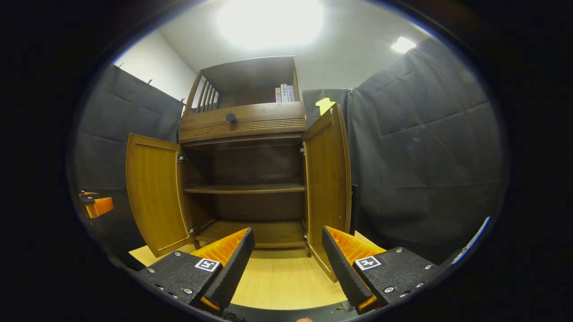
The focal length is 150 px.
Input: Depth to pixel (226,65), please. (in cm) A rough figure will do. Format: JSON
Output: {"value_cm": 47}
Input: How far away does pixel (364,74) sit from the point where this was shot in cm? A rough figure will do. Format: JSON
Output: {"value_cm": 115}
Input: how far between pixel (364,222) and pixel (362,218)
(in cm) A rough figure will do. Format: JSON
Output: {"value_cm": 3}
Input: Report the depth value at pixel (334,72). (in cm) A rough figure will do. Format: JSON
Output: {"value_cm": 128}
